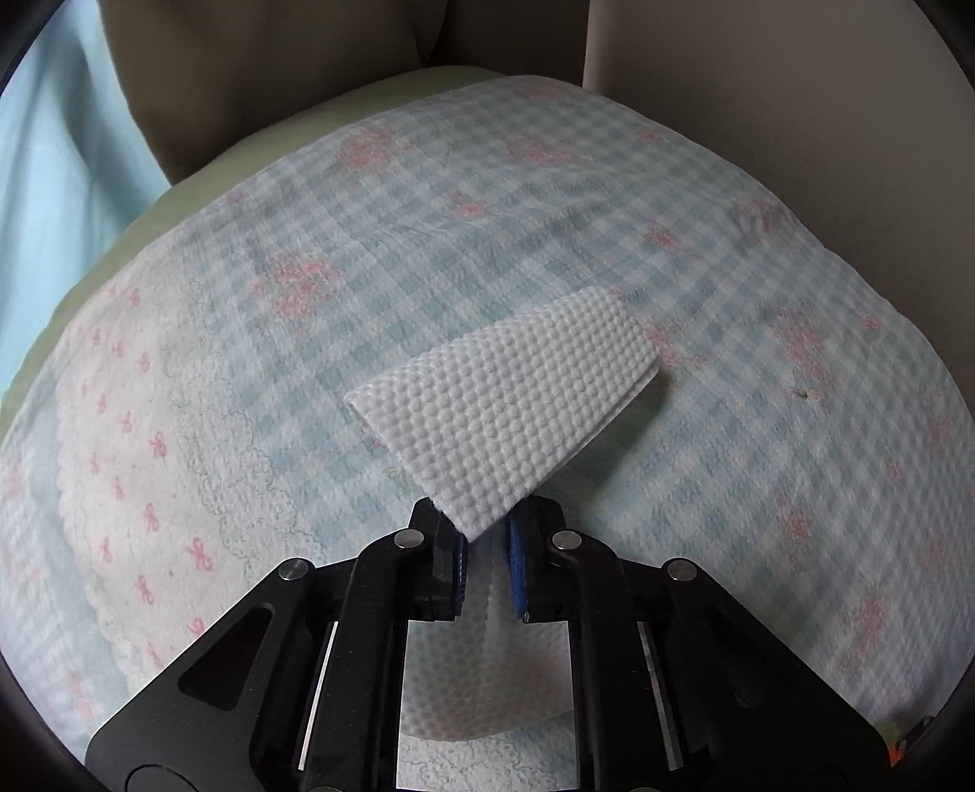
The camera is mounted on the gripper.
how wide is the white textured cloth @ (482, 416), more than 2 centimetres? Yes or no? Yes
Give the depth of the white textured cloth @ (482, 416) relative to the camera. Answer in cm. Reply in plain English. The photo places the white textured cloth @ (482, 416) at a depth of 10.1 centimetres.
